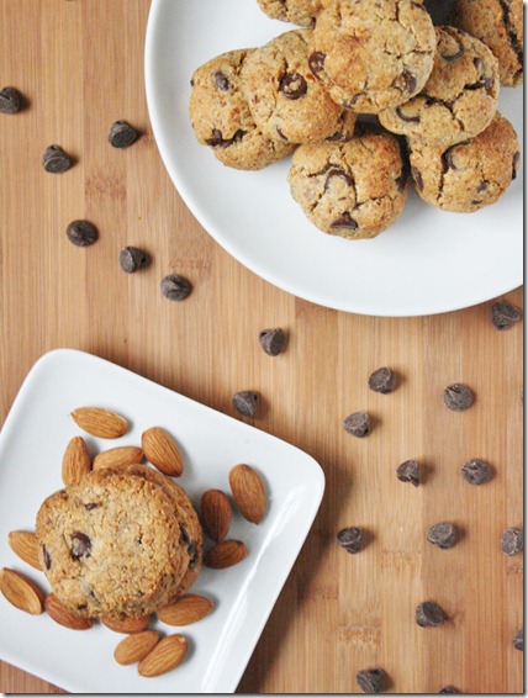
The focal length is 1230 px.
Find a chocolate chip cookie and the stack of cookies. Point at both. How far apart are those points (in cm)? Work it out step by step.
Chocolate chip cookie: pixel (450, 94), depth ≈ 42.2 cm
Stack of cookies: pixel (119, 543), depth ≈ 47.1 cm
Difference across the image ≈ 20.1 cm
Depth difference = 47.1 - 42.2 = 4.9 cm
Distance = sqrt(difference across the image^2 + depth difference^2) = sqrt(20.1^2 + 4.9^2) = 20.7 cm
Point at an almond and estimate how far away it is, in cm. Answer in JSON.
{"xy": [248, 492], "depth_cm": 49.5}
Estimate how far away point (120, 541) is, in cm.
47.1
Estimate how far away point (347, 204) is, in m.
0.443
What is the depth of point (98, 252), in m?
0.512
